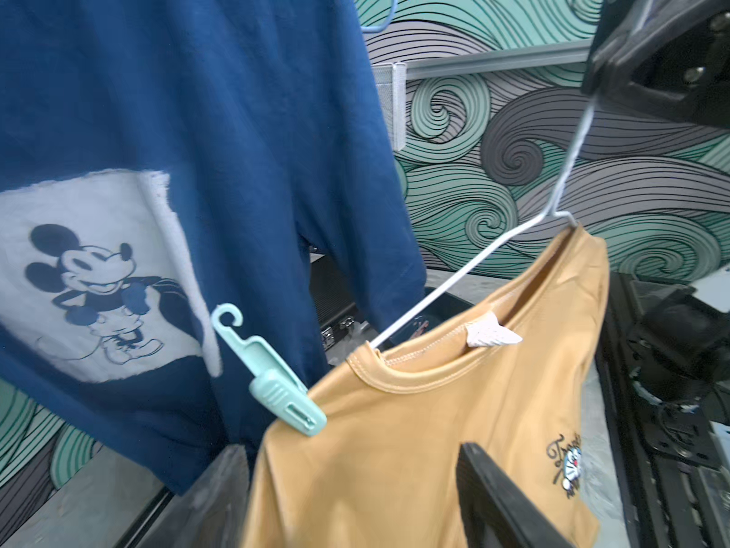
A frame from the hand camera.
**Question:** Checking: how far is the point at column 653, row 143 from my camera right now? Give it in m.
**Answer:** ~0.587 metres

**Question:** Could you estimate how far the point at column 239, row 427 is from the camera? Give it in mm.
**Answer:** ~361 millimetres

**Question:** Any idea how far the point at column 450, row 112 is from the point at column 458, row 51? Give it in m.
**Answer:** ~0.102 metres

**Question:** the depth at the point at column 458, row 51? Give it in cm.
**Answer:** ~62.7 centimetres

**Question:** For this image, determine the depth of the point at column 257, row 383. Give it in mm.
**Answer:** ~138 millimetres

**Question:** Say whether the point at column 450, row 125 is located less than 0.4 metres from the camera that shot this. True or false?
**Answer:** false

